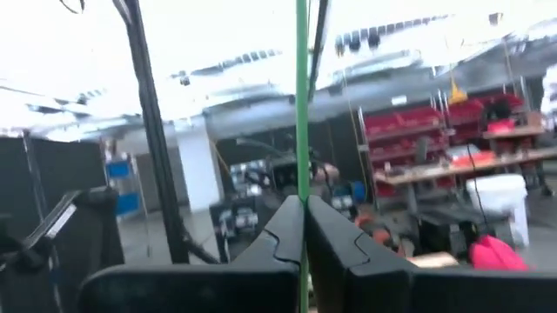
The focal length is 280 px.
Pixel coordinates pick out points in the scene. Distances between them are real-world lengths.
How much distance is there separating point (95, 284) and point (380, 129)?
14.314ft

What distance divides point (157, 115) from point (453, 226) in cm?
208.2

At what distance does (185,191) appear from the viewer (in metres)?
4.784

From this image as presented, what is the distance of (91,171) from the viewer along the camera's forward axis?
266.9 cm

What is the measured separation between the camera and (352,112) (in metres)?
4.376

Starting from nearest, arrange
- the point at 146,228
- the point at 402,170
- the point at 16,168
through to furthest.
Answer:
1. the point at 16,168
2. the point at 402,170
3. the point at 146,228

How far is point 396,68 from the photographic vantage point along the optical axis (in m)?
4.395

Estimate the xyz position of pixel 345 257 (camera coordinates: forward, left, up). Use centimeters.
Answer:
(6.3, -1.5, -2.2)

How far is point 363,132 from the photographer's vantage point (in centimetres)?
417.8

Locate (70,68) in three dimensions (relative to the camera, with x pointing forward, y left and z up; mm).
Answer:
(3749, 2815, 1206)

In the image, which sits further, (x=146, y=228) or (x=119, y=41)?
(x=146, y=228)

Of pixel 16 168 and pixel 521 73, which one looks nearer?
pixel 16 168

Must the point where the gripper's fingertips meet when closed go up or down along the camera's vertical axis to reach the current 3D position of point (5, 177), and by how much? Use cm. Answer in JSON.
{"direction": "down", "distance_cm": 11.7}

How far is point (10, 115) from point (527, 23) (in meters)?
7.317

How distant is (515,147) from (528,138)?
174mm

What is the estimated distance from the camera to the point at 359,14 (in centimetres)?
366.6

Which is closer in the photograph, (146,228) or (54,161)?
(54,161)

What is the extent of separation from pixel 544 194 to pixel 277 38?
3.999 m

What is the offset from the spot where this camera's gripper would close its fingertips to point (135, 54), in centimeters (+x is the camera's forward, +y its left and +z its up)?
(59.1, 37.3, 27.8)

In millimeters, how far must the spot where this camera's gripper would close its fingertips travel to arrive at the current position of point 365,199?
4252

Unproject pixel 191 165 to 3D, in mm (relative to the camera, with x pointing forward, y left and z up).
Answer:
(4790, 1514, -134)

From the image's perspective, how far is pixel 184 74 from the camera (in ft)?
14.129

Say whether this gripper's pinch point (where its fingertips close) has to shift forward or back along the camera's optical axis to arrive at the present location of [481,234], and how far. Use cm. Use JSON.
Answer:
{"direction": "forward", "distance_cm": 181.4}

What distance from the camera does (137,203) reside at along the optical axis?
388.3cm

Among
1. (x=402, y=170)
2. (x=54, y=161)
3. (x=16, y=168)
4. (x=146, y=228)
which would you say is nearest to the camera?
(x=16, y=168)

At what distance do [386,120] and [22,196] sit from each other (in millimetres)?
4123

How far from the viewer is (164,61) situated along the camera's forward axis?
4042mm
